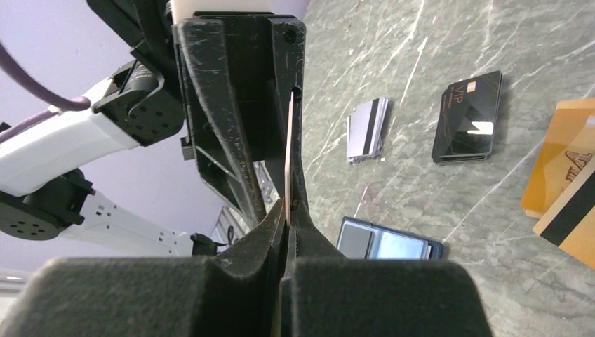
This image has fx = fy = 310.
- Turning the image 90 degrees counterclockwise, in which half would the orange-gold card near <567, 152> land, bottom or top?
- top
- Scanning the image like a line of Arabic text, which would you come to first, the orange-gold card near <567, 152> or the black VIP card near <464, 140>?
- the orange-gold card
- Scanning sideways across the image, starting from which edge, left or right, would the black VIP card near <464, 140> turn up later?
- left
